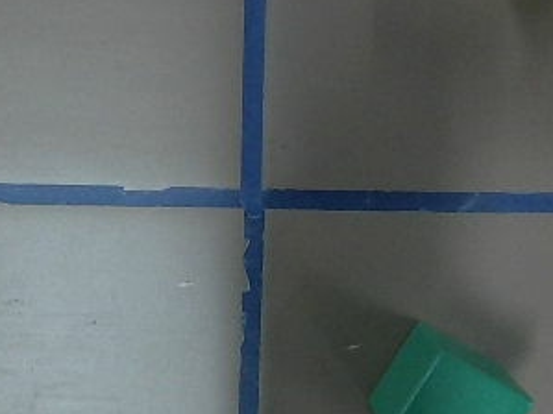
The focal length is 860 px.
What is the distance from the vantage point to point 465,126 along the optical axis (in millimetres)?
417

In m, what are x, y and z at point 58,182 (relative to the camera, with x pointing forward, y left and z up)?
(0.409, 0.106, 0.012)

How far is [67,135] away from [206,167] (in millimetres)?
68

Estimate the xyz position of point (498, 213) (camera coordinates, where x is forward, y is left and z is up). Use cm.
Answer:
(42.4, -10.5, -0.4)

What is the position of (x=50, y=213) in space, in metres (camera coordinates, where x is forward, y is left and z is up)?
(0.411, 0.110, -0.003)

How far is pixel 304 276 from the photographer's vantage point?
16.67 inches

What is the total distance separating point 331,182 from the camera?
0.42m

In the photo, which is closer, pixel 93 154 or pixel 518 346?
pixel 93 154

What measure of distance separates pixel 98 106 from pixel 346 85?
117 mm

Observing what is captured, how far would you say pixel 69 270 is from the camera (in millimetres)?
416

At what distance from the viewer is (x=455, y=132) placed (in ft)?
1.37

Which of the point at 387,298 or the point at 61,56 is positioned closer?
the point at 61,56

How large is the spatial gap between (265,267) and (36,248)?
11.3 cm

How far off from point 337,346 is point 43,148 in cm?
17.4

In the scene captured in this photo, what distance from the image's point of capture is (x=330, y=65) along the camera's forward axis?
40.9 centimetres

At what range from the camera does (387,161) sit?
0.42 metres

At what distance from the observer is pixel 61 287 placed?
0.42 meters

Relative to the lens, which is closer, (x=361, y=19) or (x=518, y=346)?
(x=361, y=19)

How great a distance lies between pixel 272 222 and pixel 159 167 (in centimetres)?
6.1

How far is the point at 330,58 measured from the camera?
40.8 centimetres

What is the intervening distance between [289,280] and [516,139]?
0.412 ft
